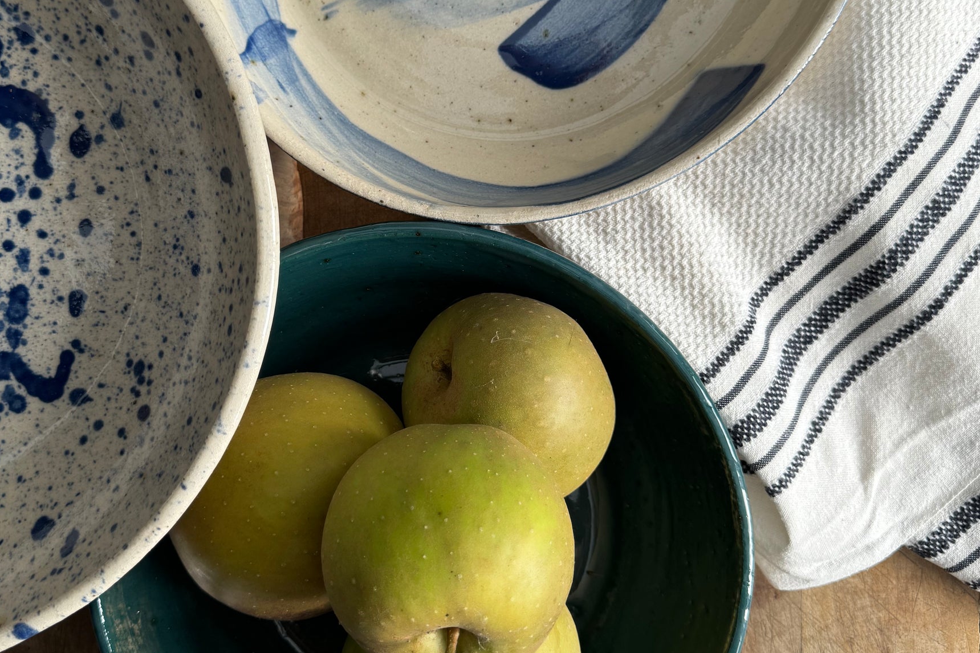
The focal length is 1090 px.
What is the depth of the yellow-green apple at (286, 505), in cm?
43.5
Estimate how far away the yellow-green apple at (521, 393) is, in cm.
44.4
